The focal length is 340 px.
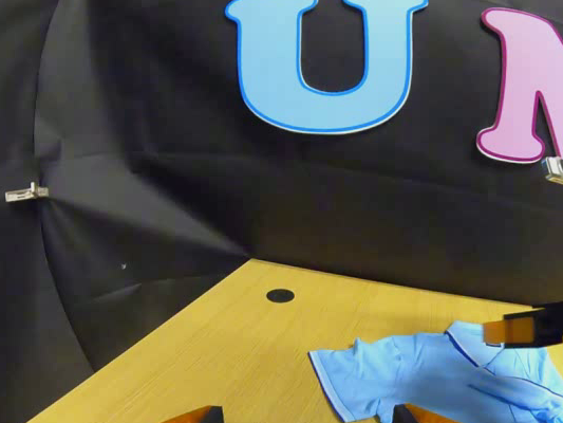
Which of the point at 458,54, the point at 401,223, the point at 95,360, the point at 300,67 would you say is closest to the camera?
the point at 458,54

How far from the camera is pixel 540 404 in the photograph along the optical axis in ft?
0.839

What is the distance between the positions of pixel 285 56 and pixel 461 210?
0.407 metres

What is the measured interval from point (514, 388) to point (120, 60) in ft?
3.124

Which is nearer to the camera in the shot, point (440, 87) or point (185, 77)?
point (440, 87)

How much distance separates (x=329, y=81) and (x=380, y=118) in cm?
10.4

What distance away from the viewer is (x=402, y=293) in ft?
1.999

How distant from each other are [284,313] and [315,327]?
6.3 centimetres

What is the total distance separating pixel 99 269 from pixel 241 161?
0.394 m

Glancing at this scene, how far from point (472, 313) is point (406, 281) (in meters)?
0.153

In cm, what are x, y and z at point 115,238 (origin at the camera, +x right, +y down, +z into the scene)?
(-35.1, 5.2, 66.1)

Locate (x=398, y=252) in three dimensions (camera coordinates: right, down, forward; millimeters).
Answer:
(215, 82, 601)

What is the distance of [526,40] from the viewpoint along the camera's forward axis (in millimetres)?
361

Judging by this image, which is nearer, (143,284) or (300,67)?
(300,67)

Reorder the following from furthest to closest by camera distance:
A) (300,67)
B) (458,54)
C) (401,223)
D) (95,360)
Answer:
(95,360) > (401,223) > (300,67) > (458,54)

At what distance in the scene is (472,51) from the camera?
0.407 metres

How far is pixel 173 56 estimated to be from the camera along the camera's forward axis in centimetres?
57.4

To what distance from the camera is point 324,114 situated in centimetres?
52.0

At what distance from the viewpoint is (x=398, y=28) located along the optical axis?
435 millimetres

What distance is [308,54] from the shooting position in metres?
0.495

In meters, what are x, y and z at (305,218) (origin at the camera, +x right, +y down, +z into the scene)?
(0.045, 0.014, 0.641)

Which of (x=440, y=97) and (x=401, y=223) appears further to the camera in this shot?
(x=401, y=223)

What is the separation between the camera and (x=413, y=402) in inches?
12.81
